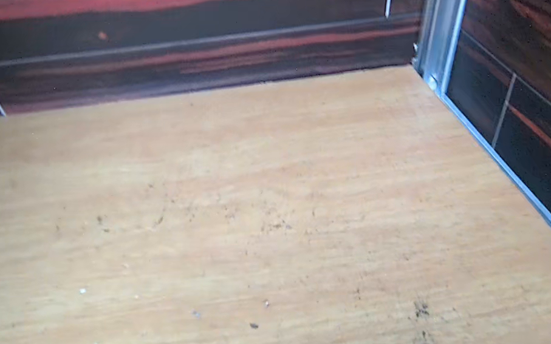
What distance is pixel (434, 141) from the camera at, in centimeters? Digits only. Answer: 39
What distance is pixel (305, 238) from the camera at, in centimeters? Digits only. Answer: 30
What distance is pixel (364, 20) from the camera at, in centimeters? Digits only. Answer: 50
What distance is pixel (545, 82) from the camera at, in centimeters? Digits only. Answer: 36
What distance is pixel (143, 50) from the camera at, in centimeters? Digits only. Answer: 47
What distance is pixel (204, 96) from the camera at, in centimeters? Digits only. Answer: 47
